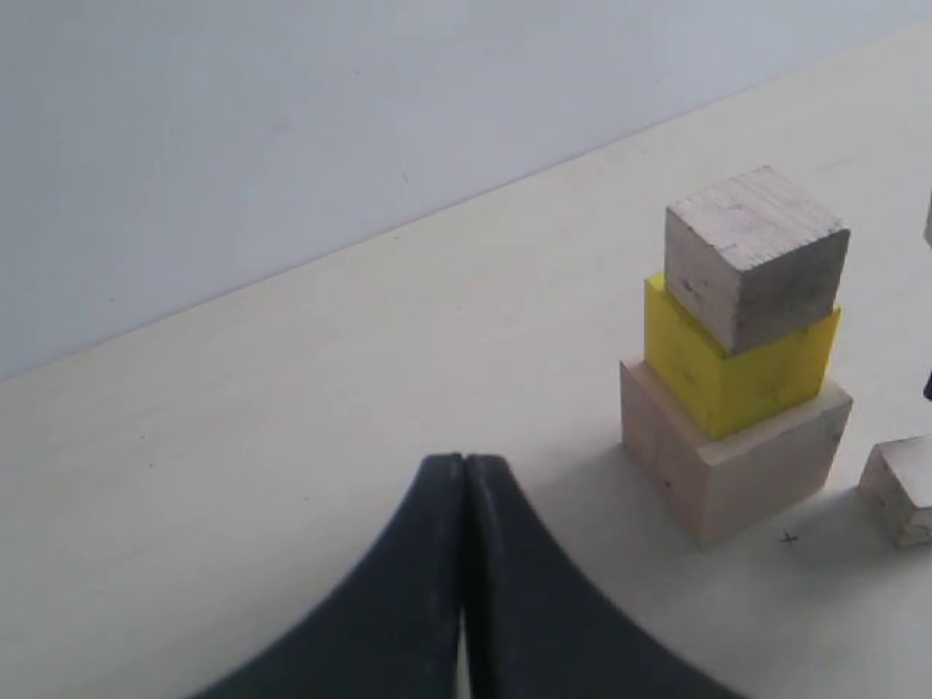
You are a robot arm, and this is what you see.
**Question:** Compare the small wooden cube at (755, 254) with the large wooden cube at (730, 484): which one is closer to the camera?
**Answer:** the small wooden cube

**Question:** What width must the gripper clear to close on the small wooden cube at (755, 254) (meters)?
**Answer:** 0.072 m

